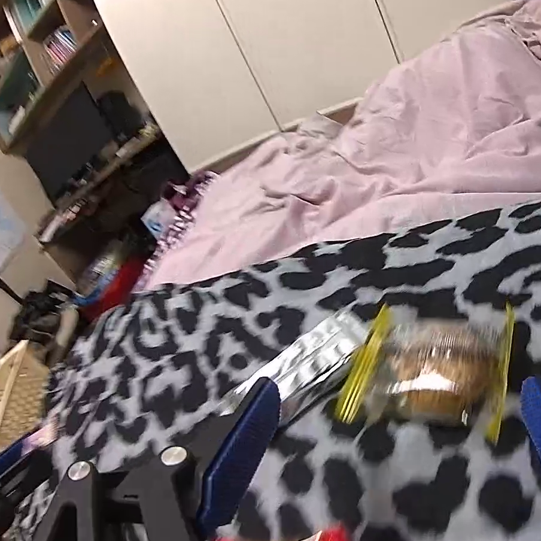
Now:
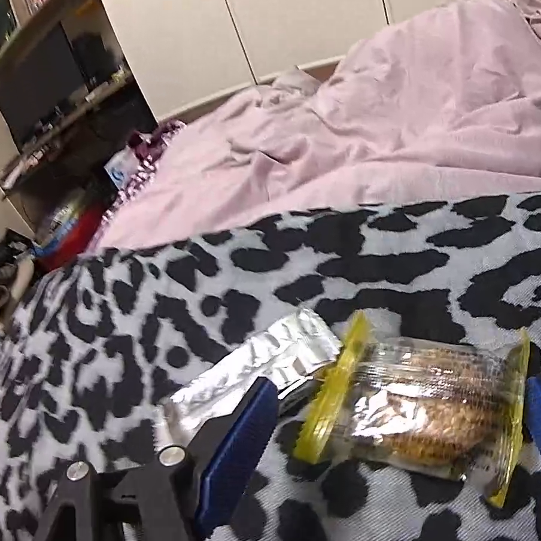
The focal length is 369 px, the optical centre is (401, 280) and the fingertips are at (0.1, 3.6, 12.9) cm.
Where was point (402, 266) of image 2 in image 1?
[417, 273]
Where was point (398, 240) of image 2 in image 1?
[413, 254]
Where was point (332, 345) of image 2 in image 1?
[364, 334]
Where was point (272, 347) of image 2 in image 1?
[316, 343]
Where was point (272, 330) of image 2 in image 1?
[316, 329]
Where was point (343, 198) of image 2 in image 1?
[370, 230]
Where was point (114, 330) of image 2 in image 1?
[178, 348]
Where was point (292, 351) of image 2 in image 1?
[332, 343]
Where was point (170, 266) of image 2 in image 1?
[227, 292]
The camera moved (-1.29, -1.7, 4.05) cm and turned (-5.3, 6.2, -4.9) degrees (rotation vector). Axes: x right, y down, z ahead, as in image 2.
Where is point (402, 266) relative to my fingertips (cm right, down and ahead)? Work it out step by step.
Same point in image 1: (417, 273)
Lens distortion: small
Without the rotation = (417, 273) rotated by (5.3, -6.2, 4.9) degrees = (379, 238)
Parallax in y = 238 − 266 = -28 px
Pixels from centre = 238 − 280 = -42 px
Depth = (focal length × move down − pixels from centre × move ahead) / parallax = (369 × (-1.7) − (-42) × 4.05) / (-28) = (-627.3 − (-170.1)) / (-28) = -457.2 / (-28) = 16.3 cm
Right of the camera = (x − centre x) × depth / focal length = (402 − 401) × 16.3 / 369 = 0.0 cm
Down from the camera = (y − centre y) × depth / focal length = (266 − 280) × 16.3 / 369 = -0.6 cm
Offset = (right, down, depth) − fingertips = (0.0, -0.6, 16.3) − (0.1, 3.6, 12.9) = (-0.1, -4.2, 3.4) cm
Between the fingers? no
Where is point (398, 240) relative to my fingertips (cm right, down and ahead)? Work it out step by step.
Same point in image 1: (413, 254)
Lens distortion: small
Without the rotation = (413, 254) rotated by (5.3, -6.2, 4.9) degrees = (377, 219)
Parallax in x = 377 − 398 = -21 px
Pixels from centre = 377 − 401 = -24 px
Depth = (focal length × move right − pixels from centre × move ahead) / parallax = (369 × (-1.29) − (-24) × 4.05) / (-21) = (-476.01 − (-97.2)) / (-21) = -378.81 / (-21) = 18.0 cm
Right of the camera = (x − centre x) × depth / focal length = (398 − 401) × 18.0 / 369 = -0.1 cm
Down from the camera = (y − centre y) × depth / focal length = (240 − 280) × 18.0 / 369 = -2.0 cm
Offset = (right, down, depth) − fingertips = (-0.1, -2.0, 18.0) − (0.1, 3.6, 12.9) = (-0.2, -5.6, 5.1) cm
Between the fingers? no
